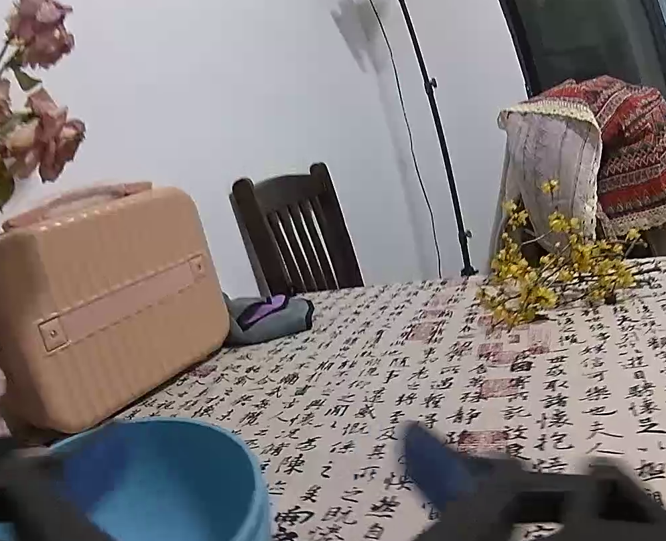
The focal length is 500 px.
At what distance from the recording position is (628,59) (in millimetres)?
1743

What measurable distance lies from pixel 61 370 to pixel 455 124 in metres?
1.76

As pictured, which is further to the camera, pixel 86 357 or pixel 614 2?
pixel 614 2

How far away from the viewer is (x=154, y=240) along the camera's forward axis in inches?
23.83

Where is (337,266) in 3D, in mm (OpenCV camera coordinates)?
(12, -10, 1370)

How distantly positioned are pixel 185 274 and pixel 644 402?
21.84 inches

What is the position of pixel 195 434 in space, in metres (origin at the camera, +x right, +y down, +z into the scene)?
(-0.077, 0.094, 0.267)

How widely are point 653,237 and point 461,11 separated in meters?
1.22

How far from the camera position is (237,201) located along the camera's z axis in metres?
1.05

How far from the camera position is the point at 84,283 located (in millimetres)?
506

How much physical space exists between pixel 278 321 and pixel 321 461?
0.38 m

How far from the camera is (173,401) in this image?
558 mm

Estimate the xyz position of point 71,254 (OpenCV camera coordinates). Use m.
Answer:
(-0.285, -0.021, 0.494)

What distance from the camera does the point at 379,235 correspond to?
1805mm

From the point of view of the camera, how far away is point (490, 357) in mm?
496

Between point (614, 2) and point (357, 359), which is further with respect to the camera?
point (614, 2)

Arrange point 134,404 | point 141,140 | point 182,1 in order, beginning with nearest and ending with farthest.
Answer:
point 134,404 → point 141,140 → point 182,1

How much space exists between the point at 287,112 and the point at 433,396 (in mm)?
1087

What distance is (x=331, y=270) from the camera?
1.34 m

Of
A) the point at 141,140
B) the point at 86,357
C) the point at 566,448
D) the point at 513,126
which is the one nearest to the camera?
the point at 566,448

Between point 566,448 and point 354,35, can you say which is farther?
point 354,35

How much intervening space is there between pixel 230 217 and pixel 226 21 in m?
0.54

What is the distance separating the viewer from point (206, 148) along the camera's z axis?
1.02m
